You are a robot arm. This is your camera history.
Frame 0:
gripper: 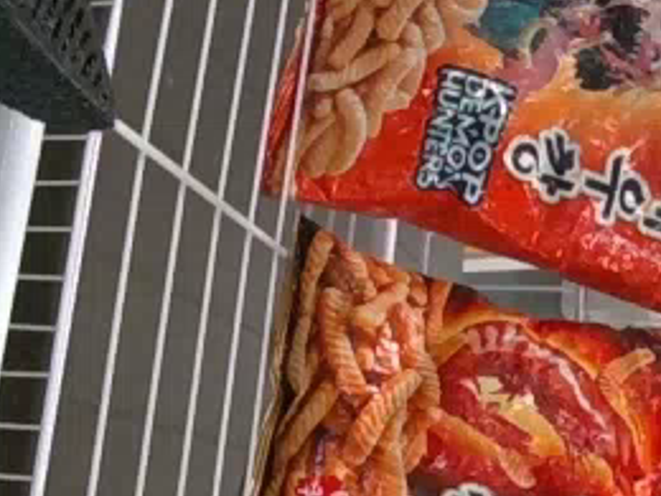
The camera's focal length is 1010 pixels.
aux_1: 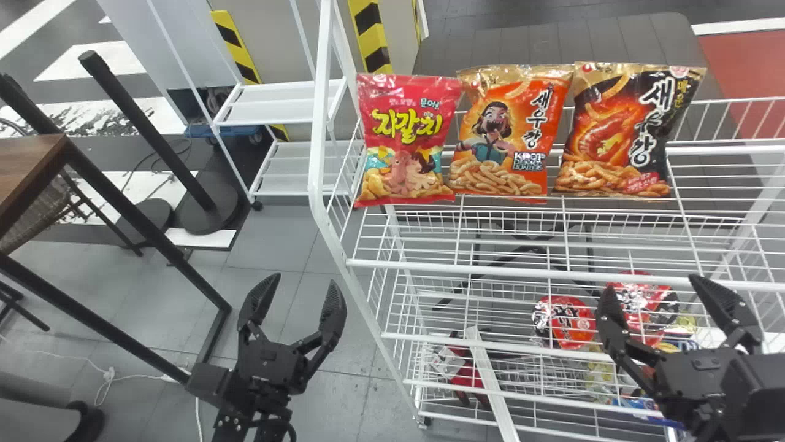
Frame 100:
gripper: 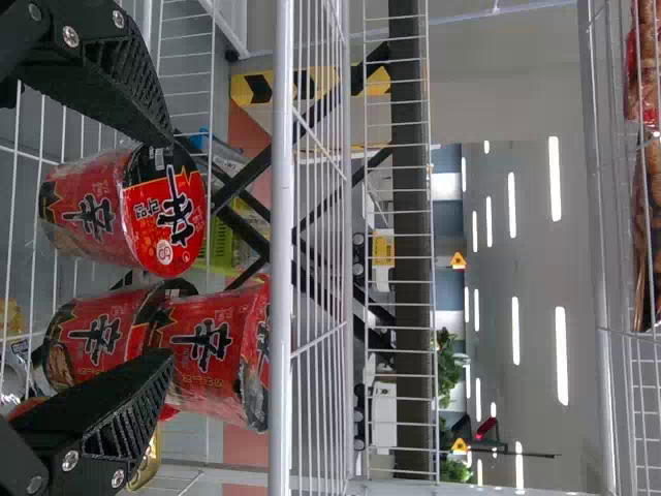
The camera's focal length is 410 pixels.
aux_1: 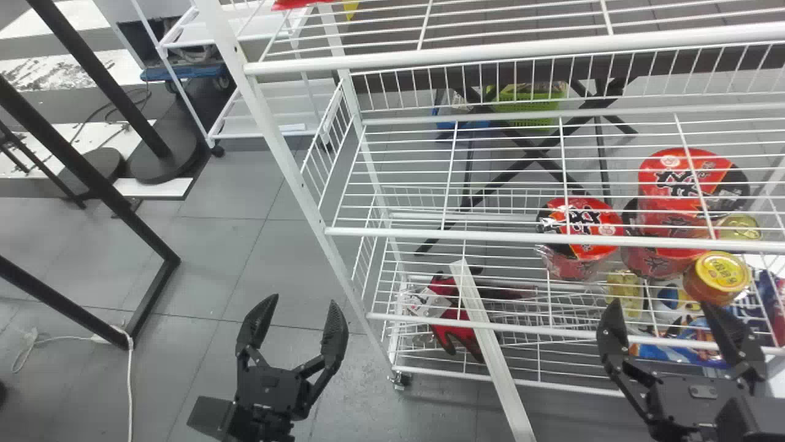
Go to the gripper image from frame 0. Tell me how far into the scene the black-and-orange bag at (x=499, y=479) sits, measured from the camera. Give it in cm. 36.3
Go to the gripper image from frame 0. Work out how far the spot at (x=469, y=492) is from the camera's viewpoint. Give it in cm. 36.3
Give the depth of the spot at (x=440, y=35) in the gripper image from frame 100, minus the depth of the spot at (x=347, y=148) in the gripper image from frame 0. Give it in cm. 105.6
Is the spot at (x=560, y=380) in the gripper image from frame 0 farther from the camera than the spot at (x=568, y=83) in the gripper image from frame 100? no
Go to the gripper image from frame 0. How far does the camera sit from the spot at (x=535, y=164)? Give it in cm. 40.7
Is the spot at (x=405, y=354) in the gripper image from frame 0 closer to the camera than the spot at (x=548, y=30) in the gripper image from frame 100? yes
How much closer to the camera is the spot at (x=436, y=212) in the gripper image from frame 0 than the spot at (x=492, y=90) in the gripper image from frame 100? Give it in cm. 116.3
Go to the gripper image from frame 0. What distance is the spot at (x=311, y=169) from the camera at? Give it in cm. 40.8
